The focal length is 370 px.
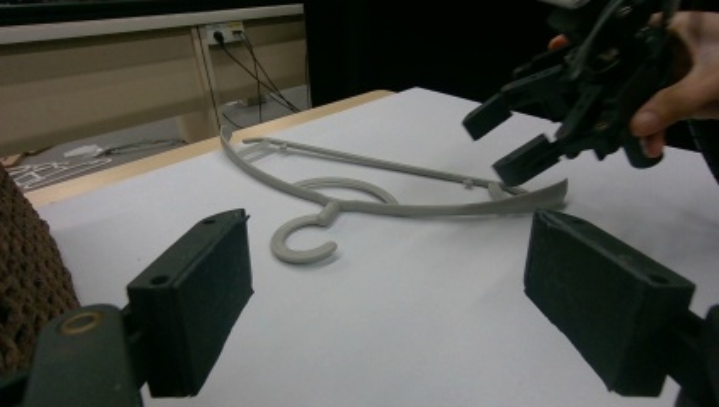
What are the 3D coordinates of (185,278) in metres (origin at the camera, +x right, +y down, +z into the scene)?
(-0.032, 0.014, 0.068)

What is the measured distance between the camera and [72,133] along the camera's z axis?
4.610ft

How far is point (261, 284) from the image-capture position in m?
0.280

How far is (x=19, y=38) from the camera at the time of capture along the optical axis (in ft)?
3.870

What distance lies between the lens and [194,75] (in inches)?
62.00

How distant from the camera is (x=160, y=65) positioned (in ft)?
4.841

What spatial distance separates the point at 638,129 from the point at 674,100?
24mm

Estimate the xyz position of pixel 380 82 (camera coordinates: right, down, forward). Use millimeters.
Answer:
(85, -488, 1477)

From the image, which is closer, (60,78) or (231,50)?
(60,78)

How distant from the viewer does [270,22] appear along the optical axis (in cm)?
166.9

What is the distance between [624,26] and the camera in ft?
0.760

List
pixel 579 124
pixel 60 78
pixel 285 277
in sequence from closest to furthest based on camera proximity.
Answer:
pixel 579 124
pixel 285 277
pixel 60 78

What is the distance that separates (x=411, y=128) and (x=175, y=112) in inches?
55.32

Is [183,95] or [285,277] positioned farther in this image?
[183,95]

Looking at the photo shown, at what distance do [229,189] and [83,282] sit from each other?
15.9 centimetres

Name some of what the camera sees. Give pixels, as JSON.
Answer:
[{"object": "hanger", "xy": [373, 199]}]

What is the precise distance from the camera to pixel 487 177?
1.366 feet

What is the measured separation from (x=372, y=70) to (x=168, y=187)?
1236 millimetres
